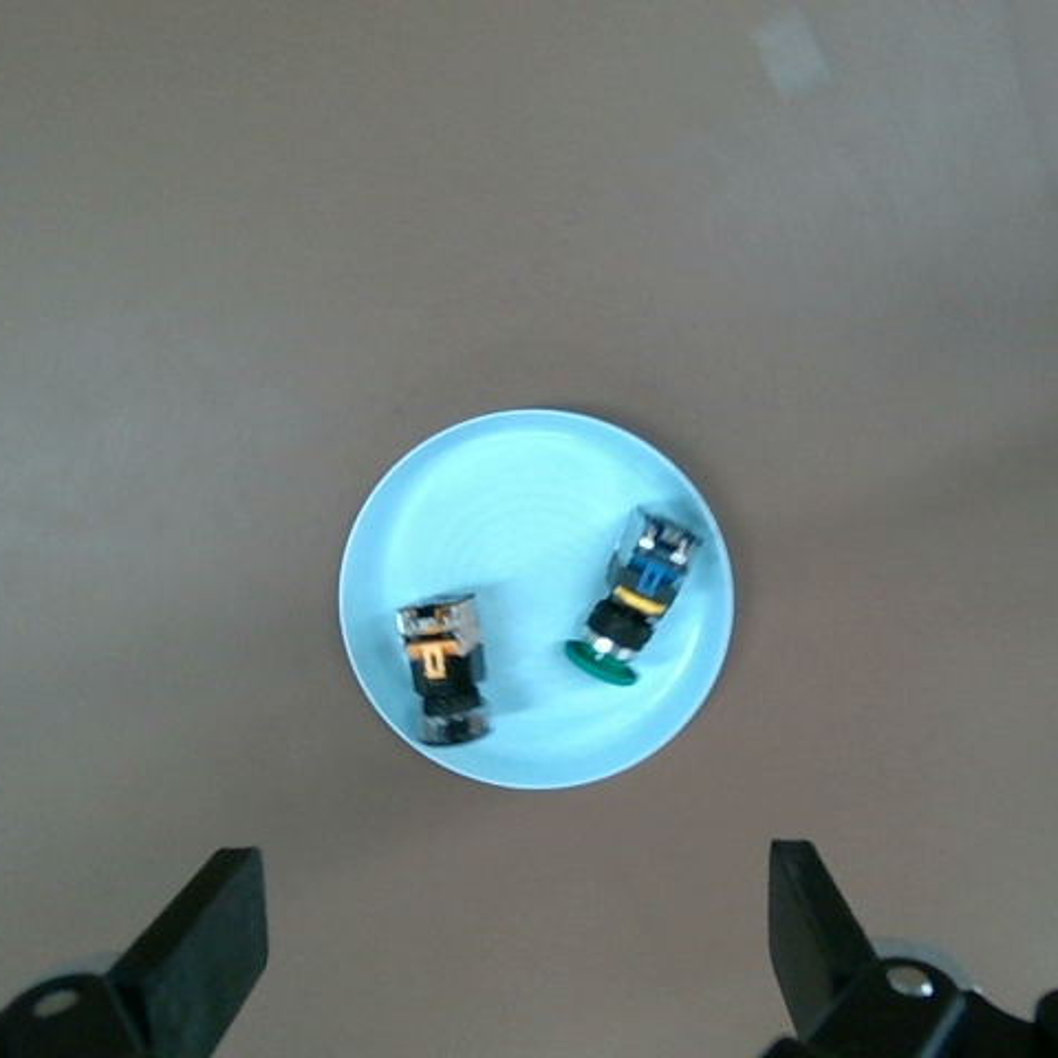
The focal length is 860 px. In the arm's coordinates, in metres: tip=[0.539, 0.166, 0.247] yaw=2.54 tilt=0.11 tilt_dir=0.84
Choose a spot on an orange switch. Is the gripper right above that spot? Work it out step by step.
Orange switch: at (439, 668)
Spot straight below the gripper: (562, 563)
Offset right in the image ≈ -0.054 m
Offset up in the image ≈ -0.040 m
Image right, in the arm's axes = (cos(yaw), sin(yaw)) = (cos(2.54), sin(2.54)) = (-0.824, 0.566)
Image up, in the arm's axes = (-sin(yaw), cos(yaw)) = (-0.566, -0.824)
Move = offset right · image right + offset up · image up = -0.054 · (-0.824, 0.566) + (-0.040) · (-0.566, -0.824) = (0.067, 0.002) m
New position = tip + move = (0.539, 0.166) + (0.067, 0.002) = (0.606, 0.168) m
Length of the move = √(0.067² + 0.002²) = 0.067 m
Lined up (within 0.02 m)? 0.067 ≥ 0.02, so no
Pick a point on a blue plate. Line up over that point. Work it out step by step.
Blue plate: at (525, 519)
Spot straight below the gripper: (562, 563)
Offset right in the image ≈ -0.017 m
Offset up in the image ≈ 0.021 m
Image right, in the arm's axes = (cos(yaw), sin(yaw)) = (cos(2.54), sin(2.54)) = (-0.824, 0.566)
Image up, in the arm's axes = (-sin(yaw), cos(yaw)) = (-0.566, -0.824)
Move = offset right · image right + offset up · image up = -0.017 · (-0.824, 0.566) + 0.021 · (-0.566, -0.824) = (0.002, -0.027) m
New position = tip + move = (0.539, 0.166) + (0.002, -0.027) = (0.541, 0.139) m
Length of the move = √(0.002² + (-0.027)²) = 0.027 m
Lined up to begin with (within 0.02 m)? 0.027 ≥ 0.02, so no
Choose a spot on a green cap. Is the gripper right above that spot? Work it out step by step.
Green cap: at (638, 598)
Spot straight below the gripper: (562, 563)
Offset right in the image ≈ 0.035 m
Offset up in the image ≈ -0.009 m
Image right, in the arm's axes = (cos(yaw), sin(yaw)) = (cos(2.54), sin(2.54)) = (-0.824, 0.566)
Image up, in the arm's axes = (-sin(yaw), cos(yaw)) = (-0.566, -0.824)
Move = offset right · image right + offset up · image up = 0.035 · (-0.824, 0.566) + (-0.009) · (-0.566, -0.824) = (-0.024, 0.027) m
New position = tip + move = (0.539, 0.166) + (-0.024, 0.027) = (0.515, 0.193) m
Length of the move = √((-0.024)² + 0.027²) = 0.036 m
Lined up (within 0.02 m)? 0.036 ≥ 0.02, so no
